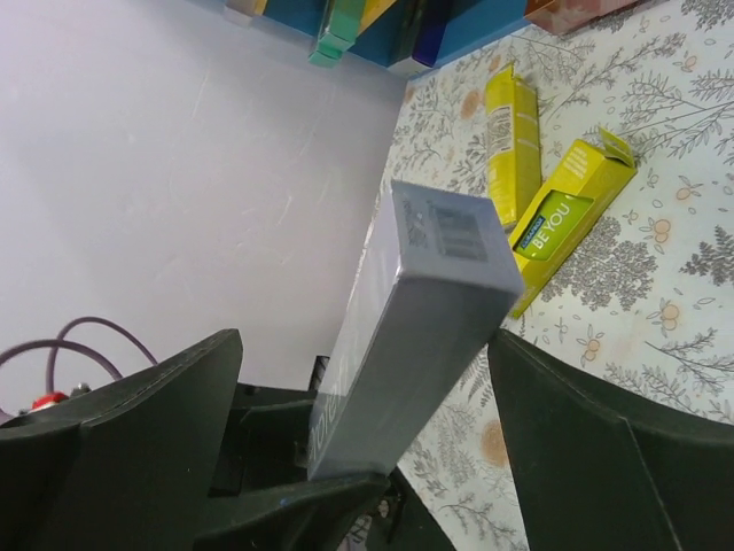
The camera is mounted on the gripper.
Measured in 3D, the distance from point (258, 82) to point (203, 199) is 22 centimetres.
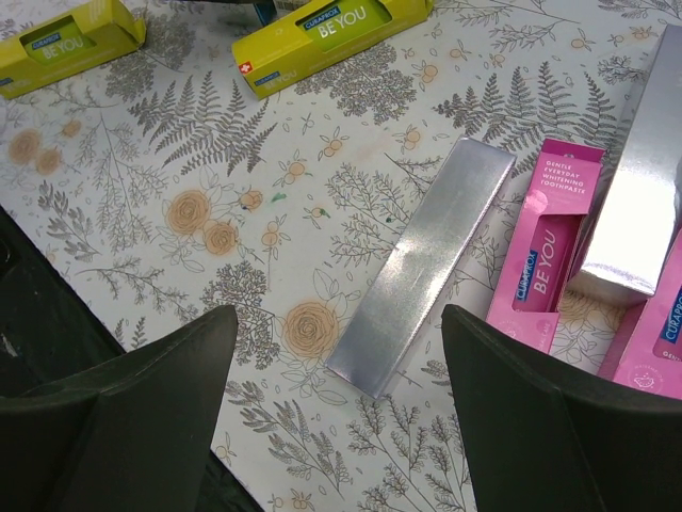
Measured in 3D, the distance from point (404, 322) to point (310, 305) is 8 centimetres.
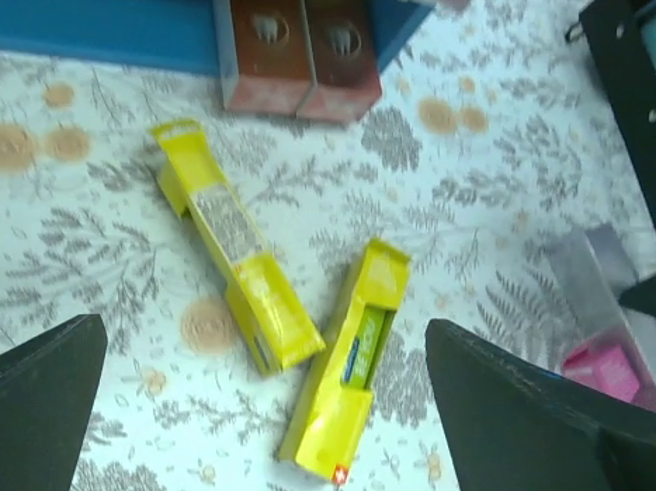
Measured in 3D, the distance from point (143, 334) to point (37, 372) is 25 centimetres.
